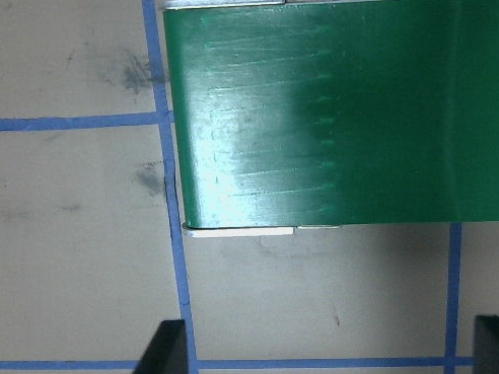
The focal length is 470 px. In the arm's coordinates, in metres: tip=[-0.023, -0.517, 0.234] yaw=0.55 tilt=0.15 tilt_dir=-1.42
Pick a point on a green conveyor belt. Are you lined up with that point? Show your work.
Green conveyor belt: pixel (443, 107)
Going straight down, the gripper lands at: (321, 182)
Error right in the picture ≈ 0.080 m
Error up in the picture ≈ 0.052 m
Picture right, in the arm's axes = (cos(yaw), sin(yaw)) = (cos(0.55), sin(0.55)) = (0.853, 0.523)
Picture up, in the arm's axes = (-sin(yaw), cos(yaw)) = (-0.523, 0.853)
Move = error right * picture right + error up * picture up = 0.080 * (0.853, 0.523) + 0.052 * (-0.523, 0.853) = (0.041, 0.086) m
New position = tip + move = (-0.023, -0.517) + (0.041, 0.086) = (0.018, -0.431) m
Distance to move = sqrt(0.041^2 + 0.086^2) = 0.095 m
Lined up (within 0.02 m)? 0.095 >= 0.02, so no
